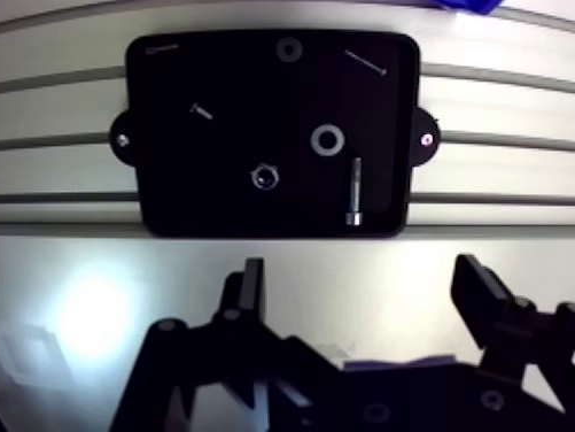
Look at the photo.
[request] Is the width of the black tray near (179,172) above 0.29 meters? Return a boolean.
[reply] False
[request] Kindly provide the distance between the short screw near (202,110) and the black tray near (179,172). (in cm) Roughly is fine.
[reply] About 5 centimeters apart.
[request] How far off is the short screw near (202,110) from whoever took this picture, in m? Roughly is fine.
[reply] About 0.30 meters from the camera.
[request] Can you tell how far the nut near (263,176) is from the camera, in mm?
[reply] Around 317 millimeters.
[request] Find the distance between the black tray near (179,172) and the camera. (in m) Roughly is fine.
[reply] The camera is 0.31 meters from the black tray near (179,172).
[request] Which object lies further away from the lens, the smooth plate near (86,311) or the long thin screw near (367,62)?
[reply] The smooth plate, it's more distant.
